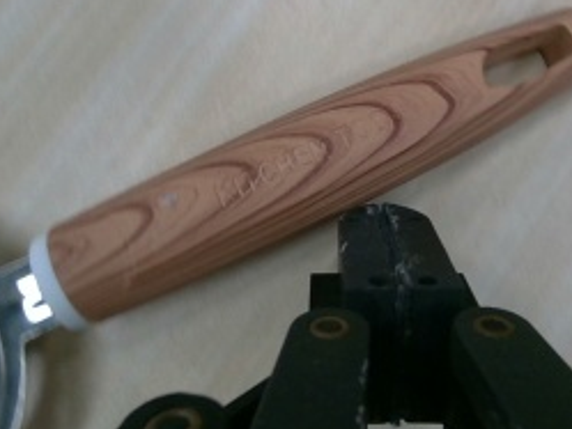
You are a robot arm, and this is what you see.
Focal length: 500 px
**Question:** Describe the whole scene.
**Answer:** A utensil with a brown wood-grain handle lies diagonally on a pale surface, with a light collar and a bit of shiny metal at its left end. The handle has faint lettering along it and a hanging hole at its upper right end. A black gripper reaches in from the bottom of the view, its tip near the handle.

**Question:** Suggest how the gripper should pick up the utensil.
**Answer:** Grip across the middle of the handle.

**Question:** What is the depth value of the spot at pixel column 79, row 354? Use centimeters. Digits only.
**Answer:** 12.0

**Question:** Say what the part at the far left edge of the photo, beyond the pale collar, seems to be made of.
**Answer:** It seems to be made of shiny, silvery metal.

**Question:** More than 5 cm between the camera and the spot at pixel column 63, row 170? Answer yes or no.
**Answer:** Yes.

